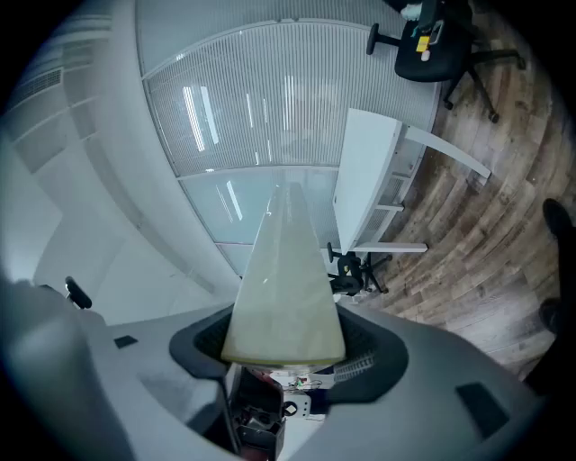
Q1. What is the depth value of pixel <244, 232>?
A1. 65.2 in

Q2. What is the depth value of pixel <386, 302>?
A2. 47.5 in

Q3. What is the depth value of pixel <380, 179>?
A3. 17.6 in

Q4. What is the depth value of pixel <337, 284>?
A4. 51.0 in

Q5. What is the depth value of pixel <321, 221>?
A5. 55.8 in

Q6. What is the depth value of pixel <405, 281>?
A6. 38.8 in

